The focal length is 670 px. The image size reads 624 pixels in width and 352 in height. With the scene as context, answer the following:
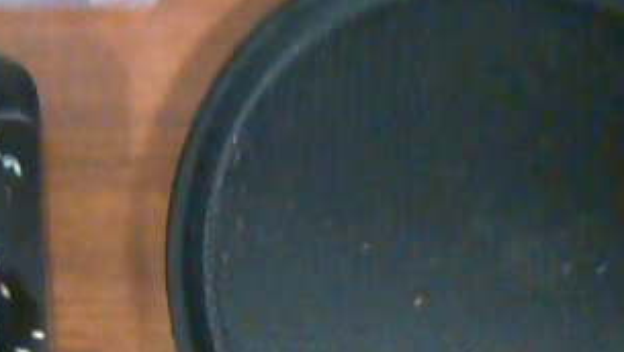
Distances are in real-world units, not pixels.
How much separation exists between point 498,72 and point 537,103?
0.088 feet

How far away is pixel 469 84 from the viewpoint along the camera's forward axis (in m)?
0.367

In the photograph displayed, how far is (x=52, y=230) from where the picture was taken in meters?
0.315

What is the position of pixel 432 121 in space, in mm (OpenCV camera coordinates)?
(64, -28, 357)

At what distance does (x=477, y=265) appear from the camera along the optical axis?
332mm

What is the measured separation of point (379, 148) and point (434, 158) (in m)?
0.029

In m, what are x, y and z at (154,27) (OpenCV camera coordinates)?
(-0.084, -0.078, 0.360)

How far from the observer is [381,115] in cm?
35.4

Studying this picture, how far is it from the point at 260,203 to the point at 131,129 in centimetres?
7.6

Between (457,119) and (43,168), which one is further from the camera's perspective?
(457,119)

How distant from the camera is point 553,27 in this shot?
386 mm

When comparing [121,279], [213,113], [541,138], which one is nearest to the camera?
[121,279]

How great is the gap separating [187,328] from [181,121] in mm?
108

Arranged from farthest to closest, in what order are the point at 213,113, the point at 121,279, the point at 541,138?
the point at 541,138 → the point at 213,113 → the point at 121,279

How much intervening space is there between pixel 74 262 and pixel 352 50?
0.181 metres

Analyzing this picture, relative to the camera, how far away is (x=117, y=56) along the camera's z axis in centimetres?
35.1

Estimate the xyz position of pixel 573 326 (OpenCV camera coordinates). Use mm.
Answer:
(130, 75, 326)

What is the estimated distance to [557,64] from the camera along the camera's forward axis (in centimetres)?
37.8

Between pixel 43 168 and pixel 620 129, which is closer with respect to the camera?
pixel 43 168

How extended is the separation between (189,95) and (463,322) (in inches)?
7.09

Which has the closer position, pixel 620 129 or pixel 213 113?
pixel 213 113

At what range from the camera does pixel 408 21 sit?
0.376 meters

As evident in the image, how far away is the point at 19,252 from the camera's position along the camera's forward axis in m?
0.307
